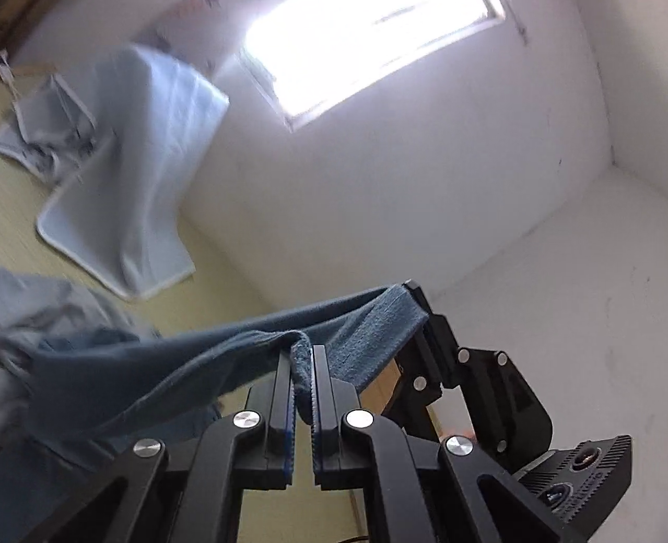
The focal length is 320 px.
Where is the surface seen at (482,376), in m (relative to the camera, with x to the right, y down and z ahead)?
(0.071, 0.049, 0.135)

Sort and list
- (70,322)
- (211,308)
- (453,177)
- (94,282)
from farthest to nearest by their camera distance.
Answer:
(453,177) > (211,308) > (94,282) > (70,322)

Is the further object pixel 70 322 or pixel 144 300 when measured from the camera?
pixel 144 300

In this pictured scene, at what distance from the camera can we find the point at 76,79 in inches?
21.19

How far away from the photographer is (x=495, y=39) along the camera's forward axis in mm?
1032

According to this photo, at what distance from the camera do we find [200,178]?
1.123 meters

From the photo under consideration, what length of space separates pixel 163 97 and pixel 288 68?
55.5cm

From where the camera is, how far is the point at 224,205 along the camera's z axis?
120.9 centimetres

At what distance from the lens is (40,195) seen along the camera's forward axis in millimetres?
512

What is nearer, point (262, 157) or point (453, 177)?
point (262, 157)

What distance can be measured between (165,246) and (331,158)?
702 millimetres

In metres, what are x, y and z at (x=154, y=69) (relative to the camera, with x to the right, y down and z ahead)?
(-0.463, -0.548, 0.639)

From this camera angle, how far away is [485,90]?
1162 mm

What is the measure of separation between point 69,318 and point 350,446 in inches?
23.61

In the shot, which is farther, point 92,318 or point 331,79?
point 331,79

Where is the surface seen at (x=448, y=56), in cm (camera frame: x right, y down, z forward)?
(50.3, -88.3, 106.1)

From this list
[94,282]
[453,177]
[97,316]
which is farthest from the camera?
[453,177]

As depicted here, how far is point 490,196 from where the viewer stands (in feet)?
4.757

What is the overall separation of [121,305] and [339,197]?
3.045 ft

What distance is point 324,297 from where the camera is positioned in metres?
1.565

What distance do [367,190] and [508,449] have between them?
4.148 ft

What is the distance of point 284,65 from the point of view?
103.2 cm

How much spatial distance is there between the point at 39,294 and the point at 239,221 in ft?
2.966
